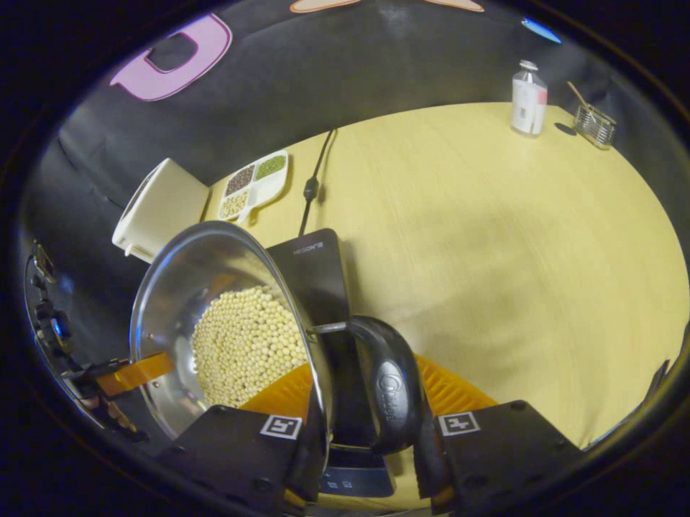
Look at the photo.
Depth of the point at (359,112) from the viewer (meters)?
0.387 m.
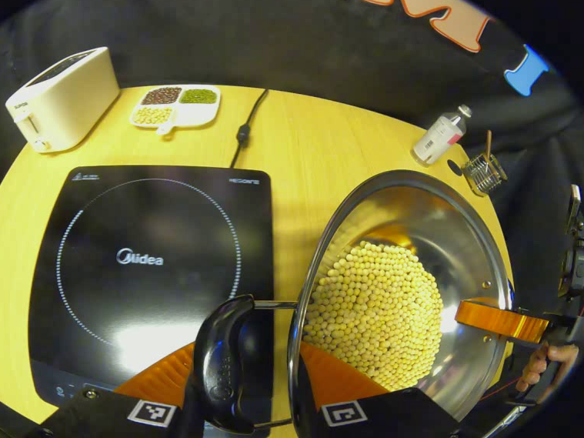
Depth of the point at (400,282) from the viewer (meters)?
0.201 m.
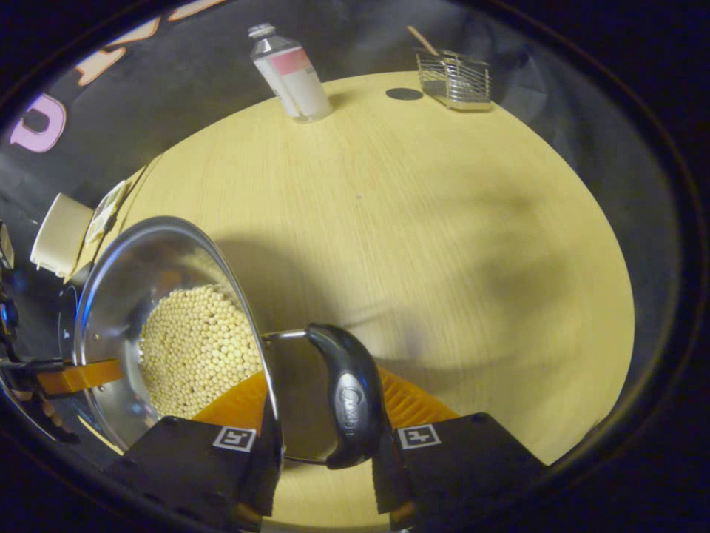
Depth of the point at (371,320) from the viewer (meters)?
0.160 m.
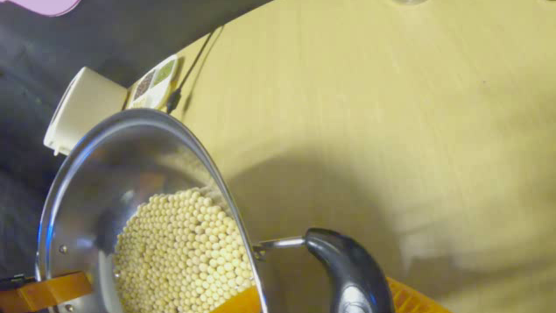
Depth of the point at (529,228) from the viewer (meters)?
0.142 m.
